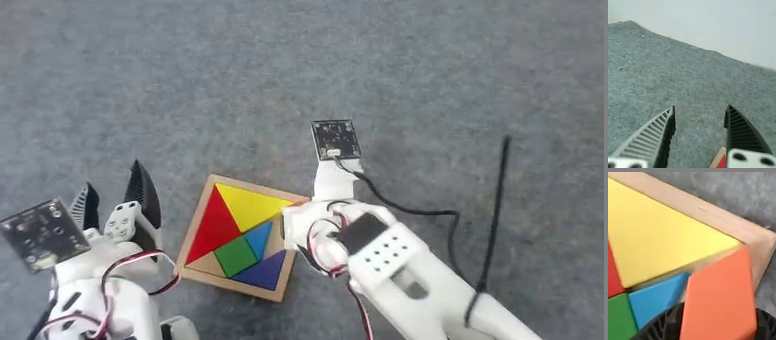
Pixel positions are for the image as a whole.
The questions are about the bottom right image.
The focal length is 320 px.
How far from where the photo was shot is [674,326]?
0.114 meters

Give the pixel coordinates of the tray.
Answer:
(765, 248)

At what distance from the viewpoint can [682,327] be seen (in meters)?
0.112

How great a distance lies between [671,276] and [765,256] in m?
0.051

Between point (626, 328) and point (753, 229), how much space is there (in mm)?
85

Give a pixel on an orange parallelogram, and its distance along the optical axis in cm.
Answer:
[712,309], 11.6 cm

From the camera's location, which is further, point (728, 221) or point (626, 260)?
point (626, 260)

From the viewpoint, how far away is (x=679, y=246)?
16.5 centimetres

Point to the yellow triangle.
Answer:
[651, 235]

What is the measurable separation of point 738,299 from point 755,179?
0.070 meters

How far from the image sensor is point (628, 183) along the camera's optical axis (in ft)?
0.590

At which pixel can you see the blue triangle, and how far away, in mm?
[656, 299], 168 mm

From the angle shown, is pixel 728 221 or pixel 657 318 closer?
pixel 657 318

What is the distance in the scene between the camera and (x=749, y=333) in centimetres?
10.9

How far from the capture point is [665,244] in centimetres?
16.8

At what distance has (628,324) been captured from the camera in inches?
6.85

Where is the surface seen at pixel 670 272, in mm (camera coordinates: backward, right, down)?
(-167, -11, 8)

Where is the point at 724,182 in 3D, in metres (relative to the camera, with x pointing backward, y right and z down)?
(-0.166, 0.017, -0.039)

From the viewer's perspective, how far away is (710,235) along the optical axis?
0.519 feet

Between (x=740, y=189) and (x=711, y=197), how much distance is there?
0.052ft

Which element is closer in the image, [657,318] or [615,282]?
[657,318]
